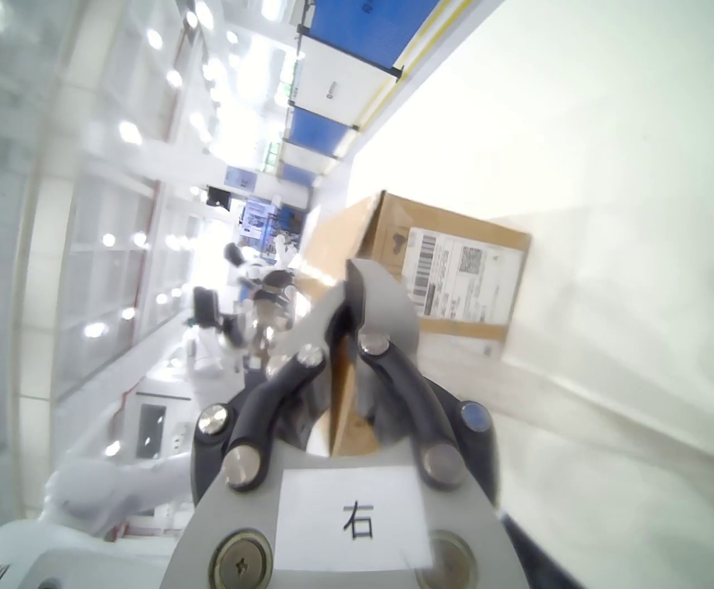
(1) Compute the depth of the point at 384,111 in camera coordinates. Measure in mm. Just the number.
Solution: 3263
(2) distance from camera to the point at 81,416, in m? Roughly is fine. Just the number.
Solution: 4.68
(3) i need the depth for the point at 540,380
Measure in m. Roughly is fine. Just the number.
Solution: 0.23
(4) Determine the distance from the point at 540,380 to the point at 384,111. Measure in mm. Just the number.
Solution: 3792
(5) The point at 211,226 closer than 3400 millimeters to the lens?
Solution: no
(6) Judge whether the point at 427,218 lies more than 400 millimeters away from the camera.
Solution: no
